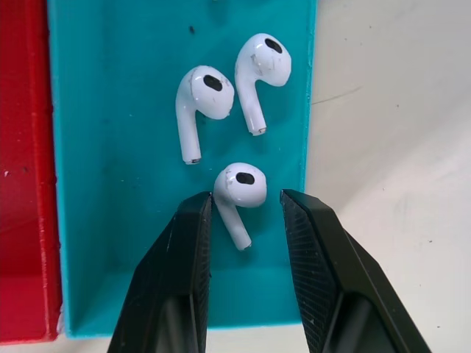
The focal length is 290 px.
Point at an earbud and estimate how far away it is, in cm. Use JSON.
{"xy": [241, 184], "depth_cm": 10.5}
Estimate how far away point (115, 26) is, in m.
0.103
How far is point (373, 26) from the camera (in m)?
0.124
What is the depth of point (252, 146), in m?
0.115
